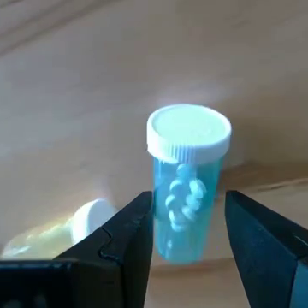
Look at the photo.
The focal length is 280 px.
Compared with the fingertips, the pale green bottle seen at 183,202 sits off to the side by 5 millimeters left.
